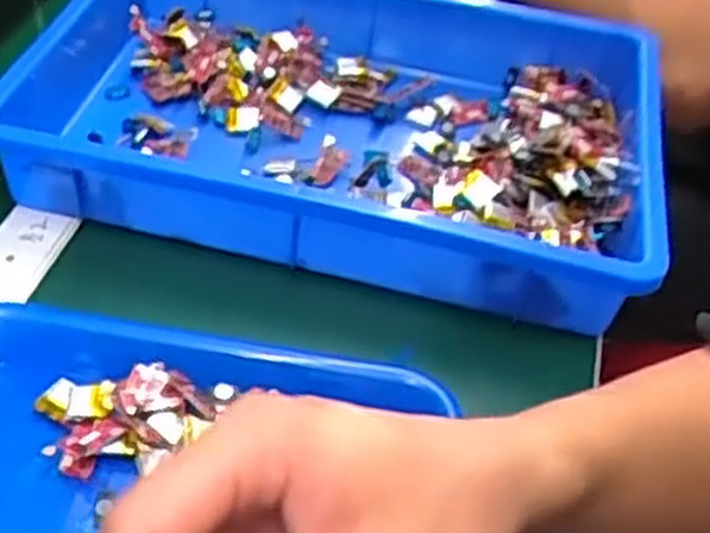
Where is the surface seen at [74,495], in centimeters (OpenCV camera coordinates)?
(-12.3, 10.0, 40.9)

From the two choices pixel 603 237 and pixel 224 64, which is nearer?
pixel 603 237

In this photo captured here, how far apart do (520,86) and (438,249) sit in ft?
0.692

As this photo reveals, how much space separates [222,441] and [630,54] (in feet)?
1.530

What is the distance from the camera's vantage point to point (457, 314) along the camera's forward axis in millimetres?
521

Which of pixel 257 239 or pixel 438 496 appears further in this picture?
pixel 257 239

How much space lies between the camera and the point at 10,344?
45.2cm

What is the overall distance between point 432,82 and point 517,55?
5.9 cm

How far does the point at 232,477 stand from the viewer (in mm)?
236

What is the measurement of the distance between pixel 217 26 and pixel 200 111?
0.313 feet

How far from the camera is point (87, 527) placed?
39.8cm

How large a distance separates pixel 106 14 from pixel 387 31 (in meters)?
0.196

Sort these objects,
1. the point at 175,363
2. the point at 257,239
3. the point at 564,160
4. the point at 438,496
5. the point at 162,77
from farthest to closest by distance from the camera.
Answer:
the point at 162,77 > the point at 564,160 > the point at 257,239 > the point at 175,363 > the point at 438,496

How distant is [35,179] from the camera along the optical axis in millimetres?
523

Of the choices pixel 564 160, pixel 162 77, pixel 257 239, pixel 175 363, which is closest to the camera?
pixel 175 363

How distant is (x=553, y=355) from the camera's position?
51.8 centimetres

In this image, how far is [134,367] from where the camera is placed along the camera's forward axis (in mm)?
452

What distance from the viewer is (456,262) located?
0.489 m

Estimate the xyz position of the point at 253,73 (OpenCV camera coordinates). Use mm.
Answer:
(-66, -126, 616)

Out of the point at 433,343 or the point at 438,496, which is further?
the point at 433,343

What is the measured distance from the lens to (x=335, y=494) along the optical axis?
0.244 meters

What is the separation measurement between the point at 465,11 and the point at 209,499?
19.01 inches

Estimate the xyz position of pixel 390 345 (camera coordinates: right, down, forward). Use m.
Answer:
(0.019, 0.043, 0.520)
